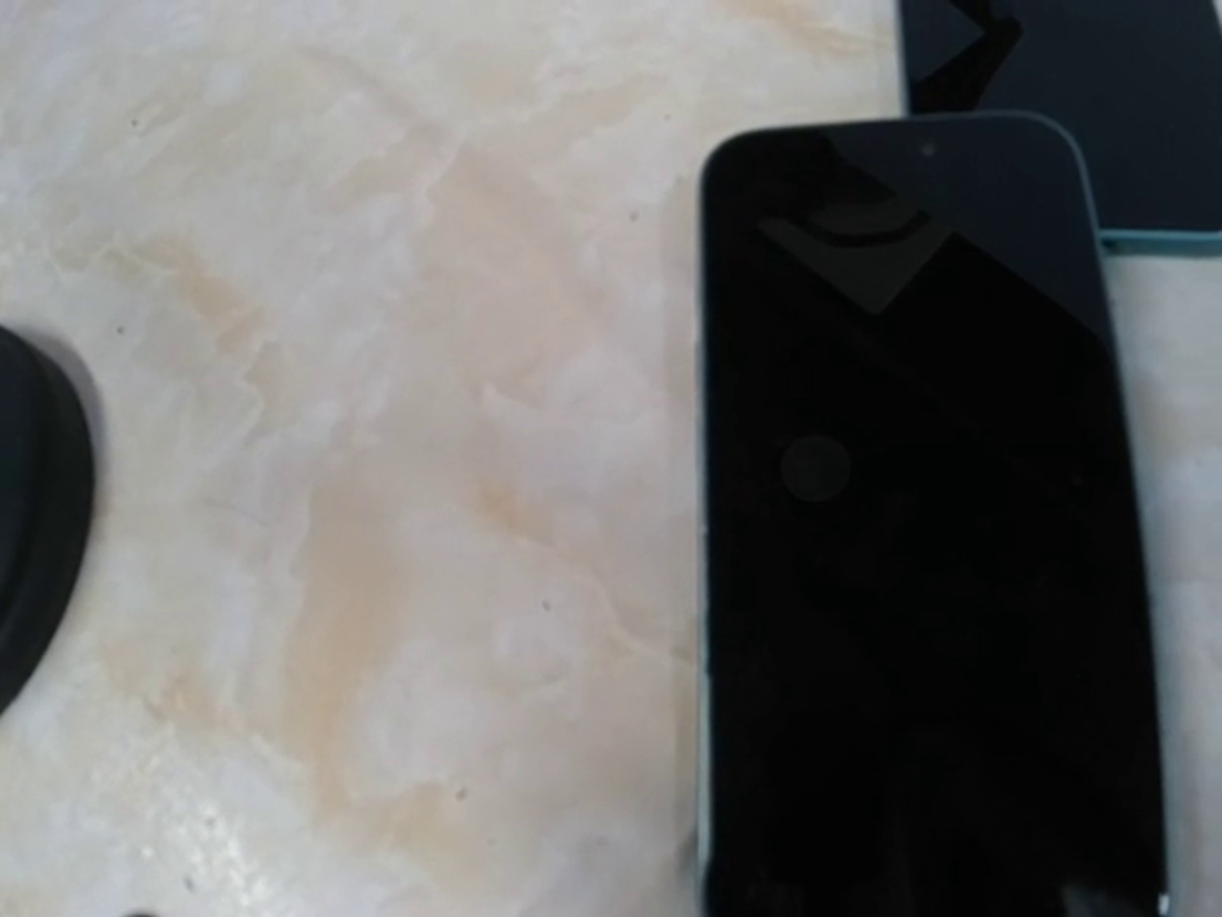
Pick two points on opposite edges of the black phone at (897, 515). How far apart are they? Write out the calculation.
Real span ≈ 6.8 cm
Opposite edges: (705, 515), (1137, 515)
Span in pixels = 1137 − 705 = 432 px
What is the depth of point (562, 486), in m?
0.177
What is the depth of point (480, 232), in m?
0.203
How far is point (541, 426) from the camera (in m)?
0.182
